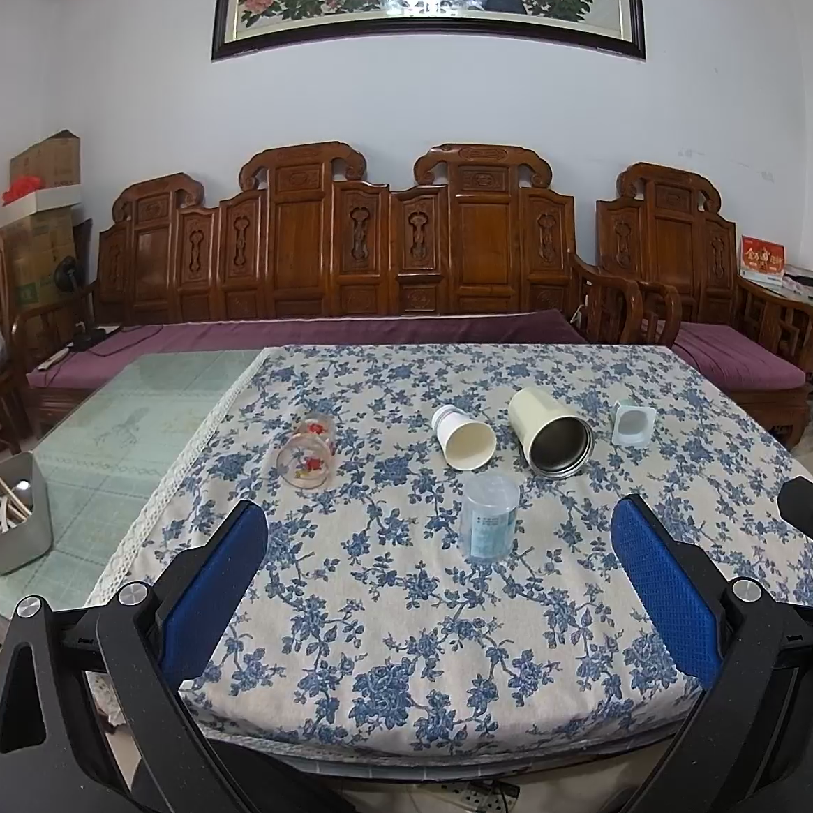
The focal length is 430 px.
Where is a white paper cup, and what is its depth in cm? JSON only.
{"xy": [466, 440], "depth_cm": 54.5}
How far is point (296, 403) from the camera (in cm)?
70.6
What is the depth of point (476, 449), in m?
0.56
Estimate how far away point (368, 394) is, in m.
0.74
